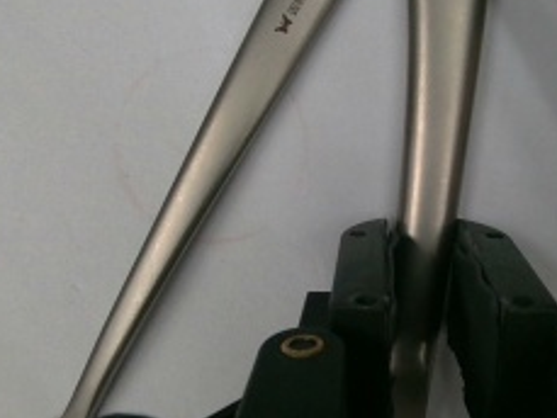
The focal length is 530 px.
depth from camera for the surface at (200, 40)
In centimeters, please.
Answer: 11 centimetres
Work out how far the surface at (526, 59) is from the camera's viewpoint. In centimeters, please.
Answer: 10 centimetres
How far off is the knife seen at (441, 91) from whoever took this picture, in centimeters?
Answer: 9 centimetres
